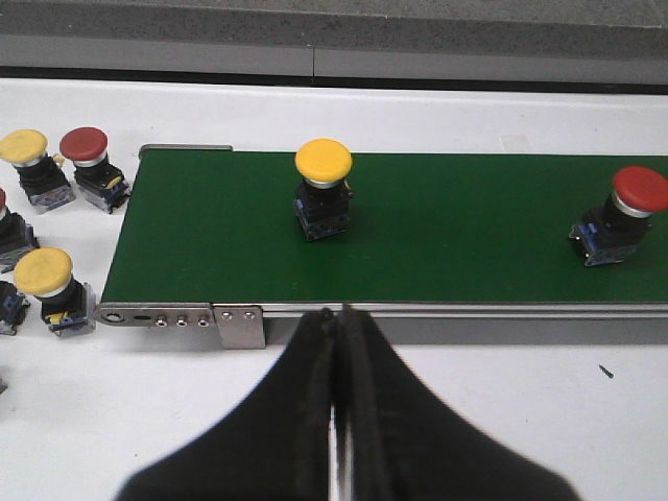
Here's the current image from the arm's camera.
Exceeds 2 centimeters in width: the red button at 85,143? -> yes
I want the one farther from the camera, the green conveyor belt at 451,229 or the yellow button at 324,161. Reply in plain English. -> The green conveyor belt is more distant.
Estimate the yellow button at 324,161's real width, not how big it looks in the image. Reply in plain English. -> It's about 3.7 centimeters across.
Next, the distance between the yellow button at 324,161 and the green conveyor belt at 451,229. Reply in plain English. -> About 12.8 centimeters.
